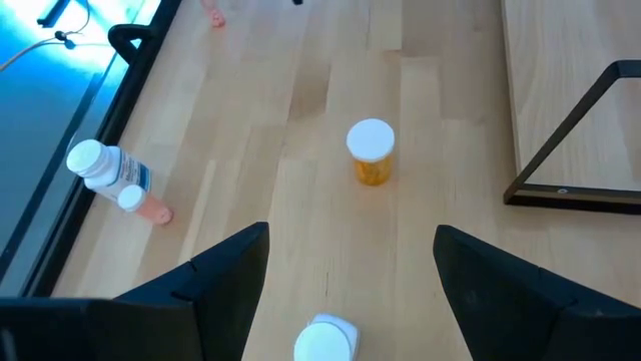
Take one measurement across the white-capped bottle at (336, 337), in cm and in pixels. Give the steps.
Real size: about 4.6 cm
Edges: (297, 337), (358, 337)
Size in the image = 358 - 297 = 61 px
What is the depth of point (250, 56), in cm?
48.0
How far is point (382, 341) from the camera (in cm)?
29.1
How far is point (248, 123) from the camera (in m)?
0.426
